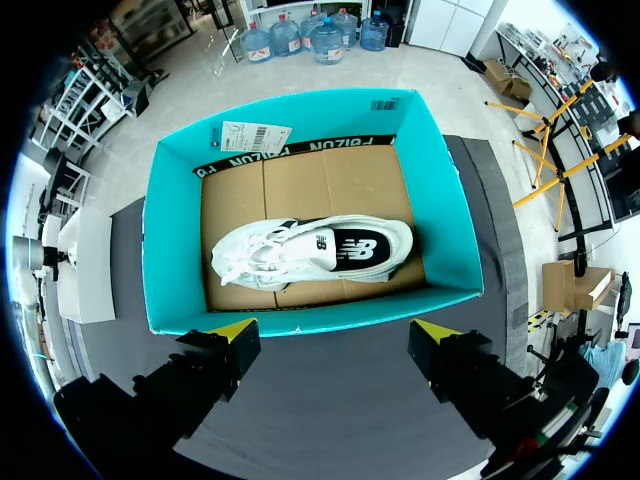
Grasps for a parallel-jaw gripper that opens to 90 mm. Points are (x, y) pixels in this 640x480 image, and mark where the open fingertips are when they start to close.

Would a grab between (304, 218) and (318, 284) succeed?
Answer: Yes

